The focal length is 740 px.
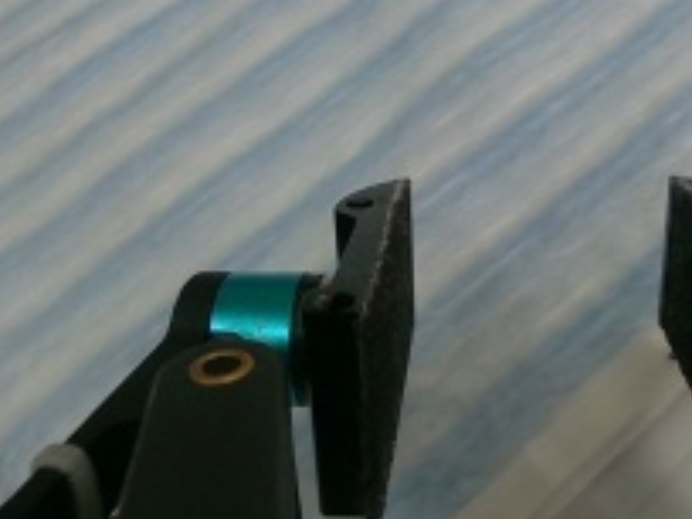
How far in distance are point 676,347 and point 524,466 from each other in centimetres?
3.0

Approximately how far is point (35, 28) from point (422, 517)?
16.7 centimetres

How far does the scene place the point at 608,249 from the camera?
0.13 meters

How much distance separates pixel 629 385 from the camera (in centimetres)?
11.4

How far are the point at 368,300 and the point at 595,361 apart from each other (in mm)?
60

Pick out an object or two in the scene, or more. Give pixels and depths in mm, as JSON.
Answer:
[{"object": "towel", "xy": [256, 62], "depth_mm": 177}]

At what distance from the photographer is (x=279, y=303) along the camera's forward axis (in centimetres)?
8.1

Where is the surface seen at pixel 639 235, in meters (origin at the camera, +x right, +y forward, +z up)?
(0.052, 0.125, 0.004)

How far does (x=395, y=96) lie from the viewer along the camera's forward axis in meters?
0.16

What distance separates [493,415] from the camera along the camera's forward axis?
0.12 meters

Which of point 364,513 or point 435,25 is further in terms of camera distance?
point 435,25

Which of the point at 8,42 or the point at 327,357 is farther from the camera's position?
the point at 8,42

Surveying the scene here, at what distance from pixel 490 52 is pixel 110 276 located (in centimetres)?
9.2

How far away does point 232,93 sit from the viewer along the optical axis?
0.17 metres

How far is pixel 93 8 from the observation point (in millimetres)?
206

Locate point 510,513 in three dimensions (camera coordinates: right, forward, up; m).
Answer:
(0.025, 0.111, -0.038)

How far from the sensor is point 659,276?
12.1 centimetres
